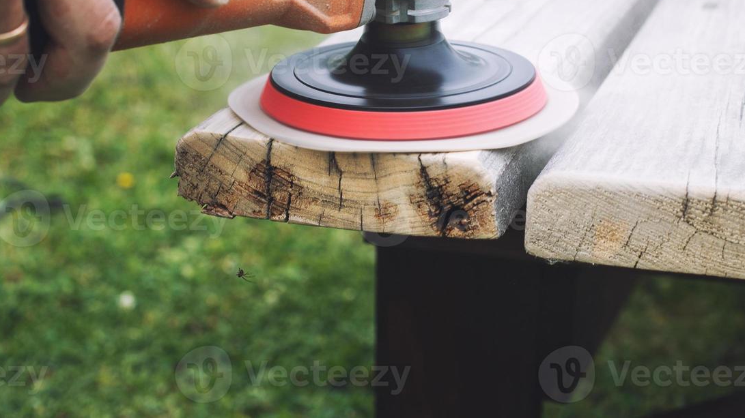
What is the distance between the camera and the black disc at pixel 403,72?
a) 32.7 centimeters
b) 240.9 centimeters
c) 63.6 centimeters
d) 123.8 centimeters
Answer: c
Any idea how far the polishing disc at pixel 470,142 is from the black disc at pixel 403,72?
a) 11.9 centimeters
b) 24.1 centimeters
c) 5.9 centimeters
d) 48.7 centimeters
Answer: c
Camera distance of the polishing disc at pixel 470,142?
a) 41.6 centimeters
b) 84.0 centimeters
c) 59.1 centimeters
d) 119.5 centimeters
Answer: c
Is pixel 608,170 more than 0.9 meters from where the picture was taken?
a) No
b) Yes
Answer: a
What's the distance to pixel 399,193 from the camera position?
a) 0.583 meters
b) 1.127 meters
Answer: a
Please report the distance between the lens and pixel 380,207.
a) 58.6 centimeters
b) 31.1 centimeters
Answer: a
